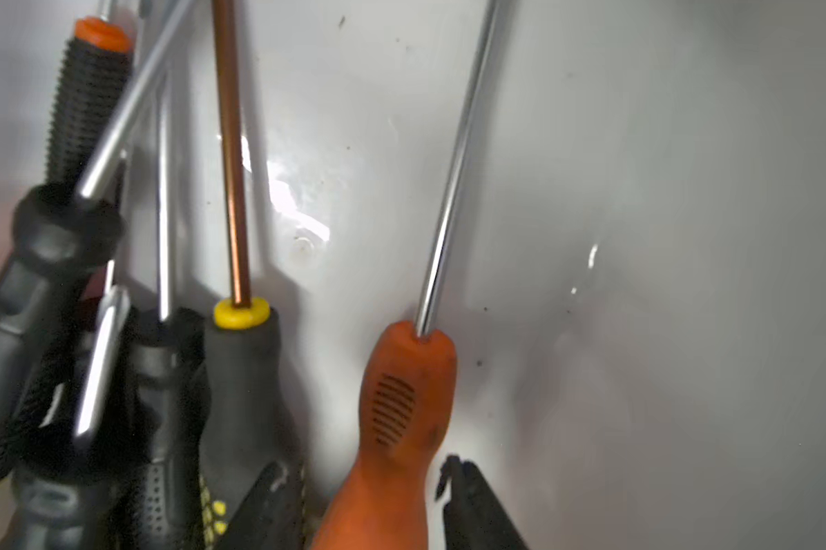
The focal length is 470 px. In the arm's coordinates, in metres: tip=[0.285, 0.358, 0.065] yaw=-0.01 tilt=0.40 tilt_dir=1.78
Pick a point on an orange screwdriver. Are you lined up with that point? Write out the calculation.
Orange screwdriver: pixel (407, 401)
Going straight down, the gripper lands at: (372, 455)
Error right in the image ≈ 0.008 m
Error up in the image ≈ 0.013 m
Image right, in the arm's axes = (cos(yaw), sin(yaw)) = (cos(-0.01), sin(-0.01)) = (1.000, -0.010)
Image up, in the arm's axes = (-sin(yaw), cos(yaw)) = (0.010, 1.000)
Move = error right * image right + error up * image up = 0.008 * (1.000, -0.010) + 0.013 * (0.010, 1.000) = (0.008, 0.013) m
New position = tip + move = (0.285, 0.358) + (0.008, 0.013) = (0.293, 0.371) m
Length of the move = sqrt(0.008^2 + 0.013^2) = 0.015 m
Lined up (within 0.02 m)? 0.015 < 0.02, so yes
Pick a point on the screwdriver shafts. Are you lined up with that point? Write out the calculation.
Screwdriver shafts: pixel (169, 28)
Going straight down, the gripper lands at: (372, 455)
Error right in the image ≈ -0.040 m
Error up in the image ≈ 0.089 m
Image right, in the arm's axes = (cos(yaw), sin(yaw)) = (cos(-0.01), sin(-0.01)) = (1.000, -0.010)
Image up, in the arm's axes = (-sin(yaw), cos(yaw)) = (0.010, 1.000)
Move = error right * image right + error up * image up = -0.040 * (1.000, -0.010) + 0.089 * (0.010, 1.000) = (-0.039, 0.089) m
New position = tip + move = (0.285, 0.358) + (-0.039, 0.089) = (0.246, 0.447) m
Length of the move = sqrt((-0.039)^2 + 0.089^2) = 0.097 m
Lined up (within 0.02 m)? 0.097 >= 0.02, so no
